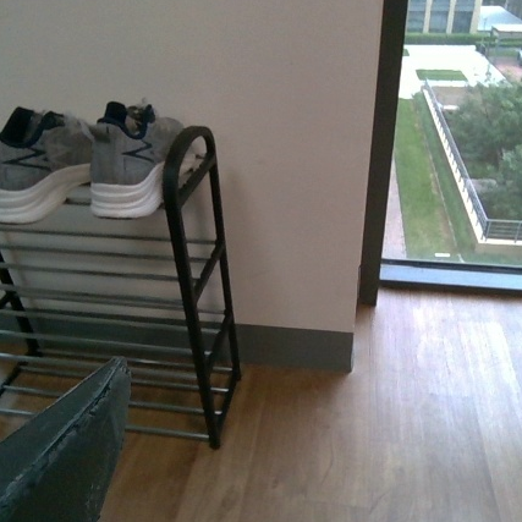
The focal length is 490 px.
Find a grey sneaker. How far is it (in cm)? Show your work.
Location: (32, 161)
Edges: (33, 113), (33, 220)
Span in the image = 220 - 113 = 107 px
Actual span ≈ 13.6 cm
Distance = focal length · actual span / span in the image = 490 · 13.6 / 107 = 62.3 cm
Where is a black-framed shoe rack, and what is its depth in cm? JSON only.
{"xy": [36, 340], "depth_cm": 105.4}
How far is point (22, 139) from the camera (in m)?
0.597
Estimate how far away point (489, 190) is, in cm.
116.9
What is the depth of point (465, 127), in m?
1.089
